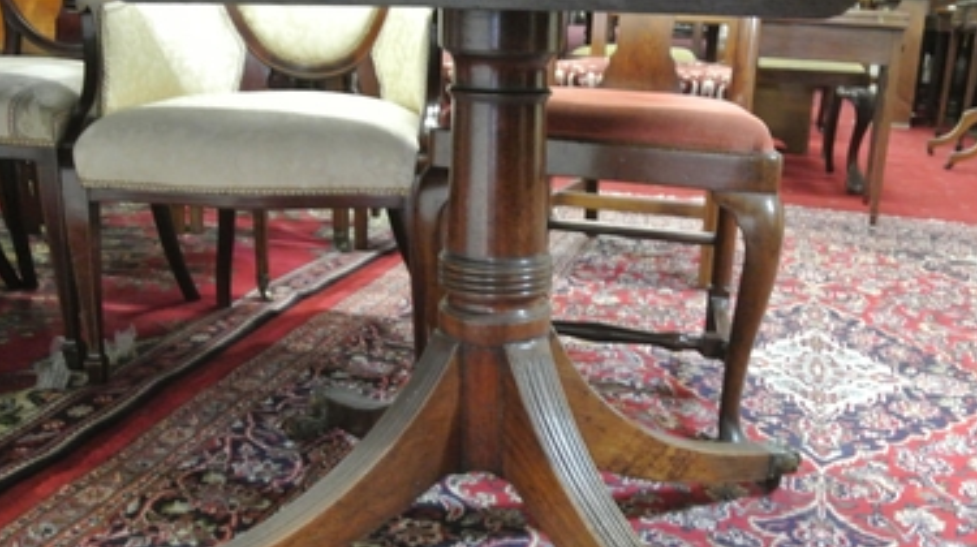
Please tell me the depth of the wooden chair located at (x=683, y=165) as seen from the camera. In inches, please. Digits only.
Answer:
83.8
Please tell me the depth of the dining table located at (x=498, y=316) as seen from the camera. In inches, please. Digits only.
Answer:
72.1
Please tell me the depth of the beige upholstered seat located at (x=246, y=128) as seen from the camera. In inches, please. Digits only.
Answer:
88.4
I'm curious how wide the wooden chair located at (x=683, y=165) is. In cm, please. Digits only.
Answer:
50.9
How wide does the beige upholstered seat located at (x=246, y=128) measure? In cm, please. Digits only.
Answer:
61.4
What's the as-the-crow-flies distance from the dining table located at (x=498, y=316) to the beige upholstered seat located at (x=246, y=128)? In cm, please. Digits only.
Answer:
66.1
